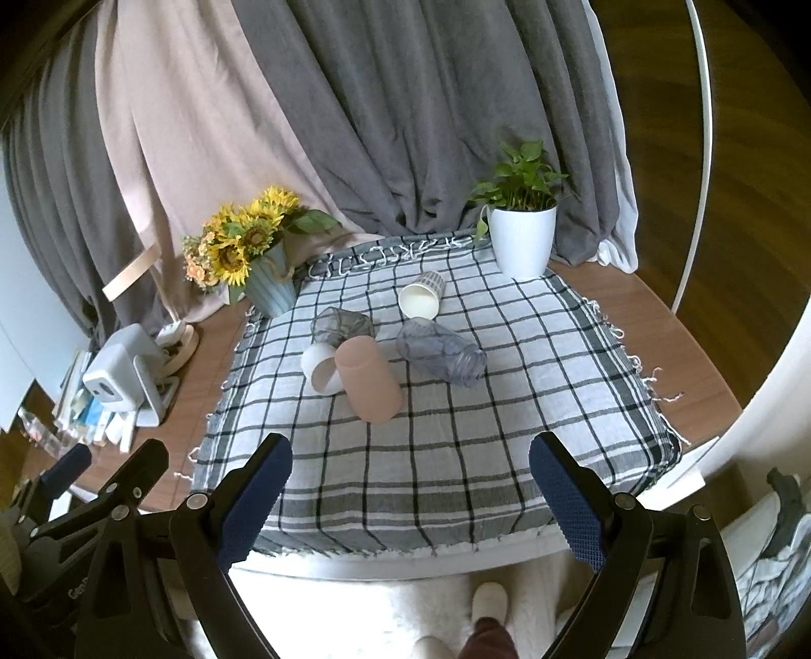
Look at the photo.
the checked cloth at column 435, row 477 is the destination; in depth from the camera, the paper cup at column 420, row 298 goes closer
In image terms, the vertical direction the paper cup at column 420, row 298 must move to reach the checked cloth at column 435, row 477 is down.
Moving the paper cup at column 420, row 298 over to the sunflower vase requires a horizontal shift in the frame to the left.
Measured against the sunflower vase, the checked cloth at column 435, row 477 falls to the right in the image.
